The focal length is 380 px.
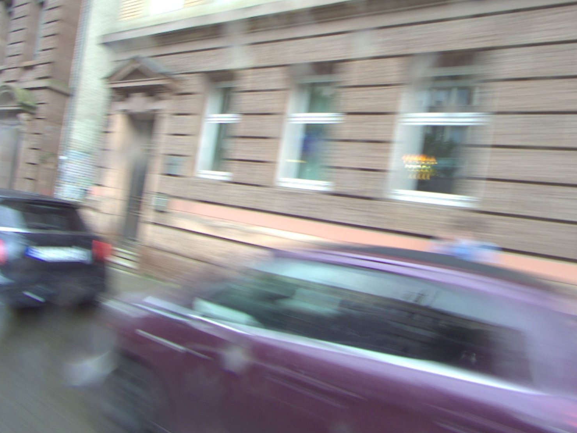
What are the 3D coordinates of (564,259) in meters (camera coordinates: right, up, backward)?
(3.09, -0.46, -4.08)

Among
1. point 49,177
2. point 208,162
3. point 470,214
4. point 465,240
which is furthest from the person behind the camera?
point 49,177

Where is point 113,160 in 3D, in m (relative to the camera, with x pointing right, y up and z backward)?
(-3.88, 1.20, -8.94)

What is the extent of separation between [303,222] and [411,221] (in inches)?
69.5

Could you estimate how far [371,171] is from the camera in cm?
554

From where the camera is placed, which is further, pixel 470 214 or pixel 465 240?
pixel 470 214

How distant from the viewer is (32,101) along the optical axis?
11437mm

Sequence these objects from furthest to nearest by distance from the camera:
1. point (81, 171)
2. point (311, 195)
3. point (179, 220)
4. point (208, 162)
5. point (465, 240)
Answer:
point (81, 171) > point (208, 162) > point (179, 220) > point (311, 195) > point (465, 240)

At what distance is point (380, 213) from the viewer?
210 inches

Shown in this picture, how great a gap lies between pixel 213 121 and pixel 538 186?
598 centimetres

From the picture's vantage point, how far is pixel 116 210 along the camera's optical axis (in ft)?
29.8

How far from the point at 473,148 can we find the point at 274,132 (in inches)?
124

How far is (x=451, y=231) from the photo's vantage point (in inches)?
187

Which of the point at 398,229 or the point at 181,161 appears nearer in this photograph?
the point at 398,229

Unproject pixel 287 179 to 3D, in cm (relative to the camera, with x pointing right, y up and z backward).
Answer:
(0, 63, -686)

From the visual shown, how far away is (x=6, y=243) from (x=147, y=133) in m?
5.84

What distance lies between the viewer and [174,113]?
807cm

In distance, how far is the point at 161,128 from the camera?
806 cm

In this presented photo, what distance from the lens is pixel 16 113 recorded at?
11802 millimetres

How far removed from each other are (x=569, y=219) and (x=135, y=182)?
829 cm

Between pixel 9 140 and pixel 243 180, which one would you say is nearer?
pixel 243 180

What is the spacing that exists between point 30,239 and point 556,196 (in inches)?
233

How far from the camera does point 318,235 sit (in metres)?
5.91
